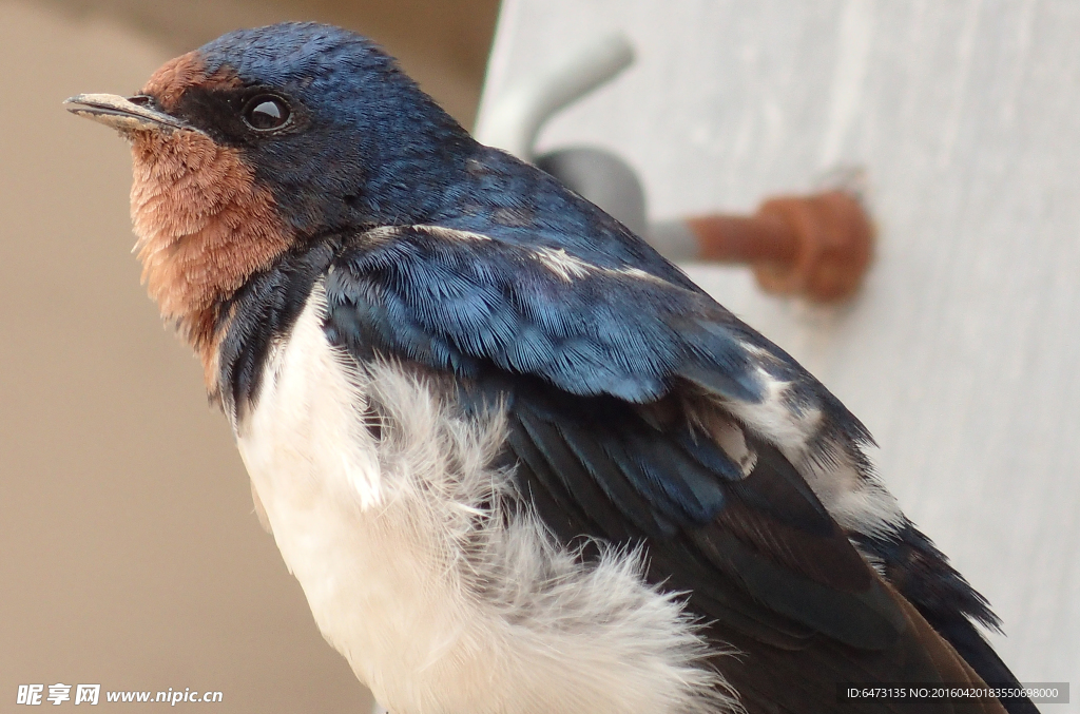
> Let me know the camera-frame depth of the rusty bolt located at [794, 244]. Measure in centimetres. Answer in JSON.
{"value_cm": 20.7}
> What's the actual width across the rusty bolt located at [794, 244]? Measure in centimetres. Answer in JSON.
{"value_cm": 1.2}
